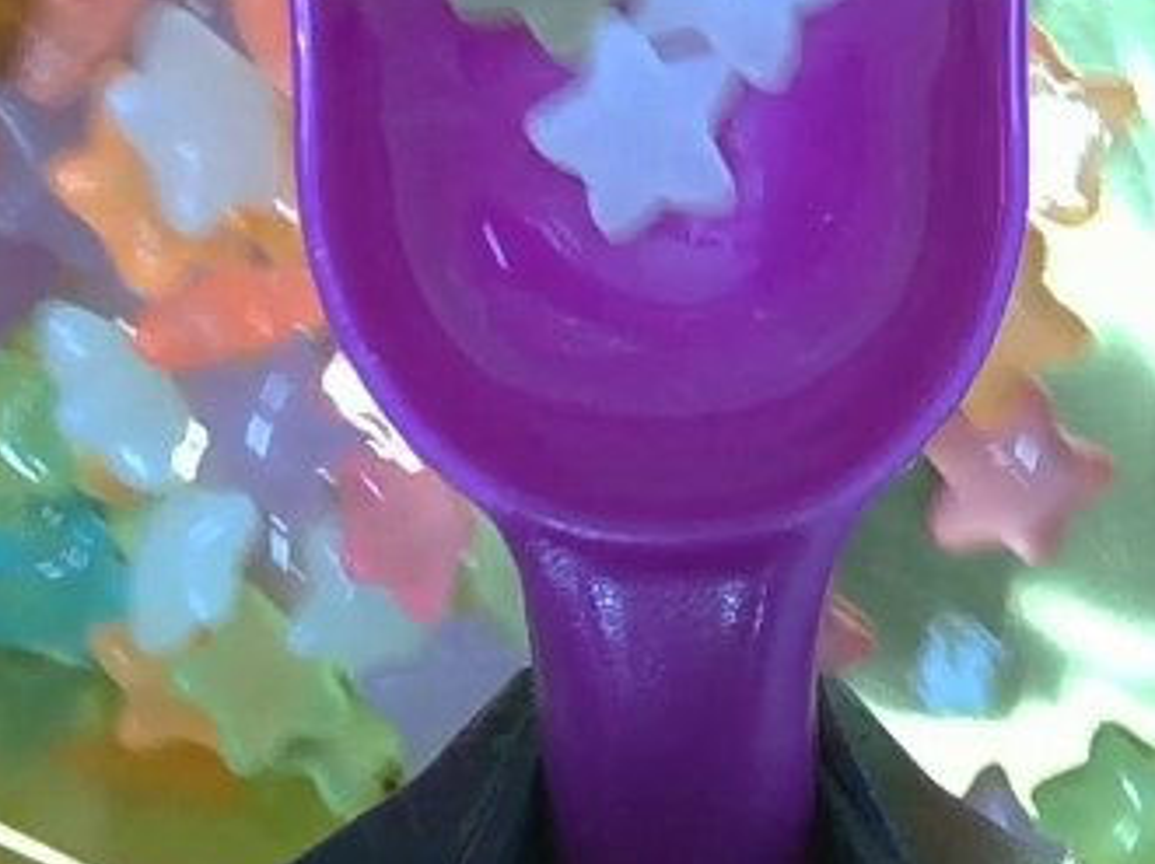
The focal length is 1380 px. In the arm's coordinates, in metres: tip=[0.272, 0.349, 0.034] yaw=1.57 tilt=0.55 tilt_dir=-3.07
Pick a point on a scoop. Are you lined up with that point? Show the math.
Scoop: at (677, 407)
Where the gripper would land: (680, 698)
Gap right in the picture: about 0.002 m
Gap up in the picture: about 0.040 m
Picture right, in the arm's axes = (cos(yaw), sin(yaw)) = (cos(1.57), sin(1.57)) = (0.001, 1.000)
Picture up, in the arm's axes = (-sin(yaw), cos(yaw)) = (-1.000, 0.001)
Move = gap right * picture right + gap up * picture up = 0.002 * (0.001, 1.000) + 0.040 * (-1.000, 0.001) = (-0.040, 0.002) m
Goal = tip + move = (0.272, 0.349) + (-0.040, 0.002) = (0.232, 0.351) m
Distance to move = sqrt((-0.040)^2 + 0.002^2) = 0.040 m
Lined up (within 0.02 m)? 0.040 >= 0.02, so no
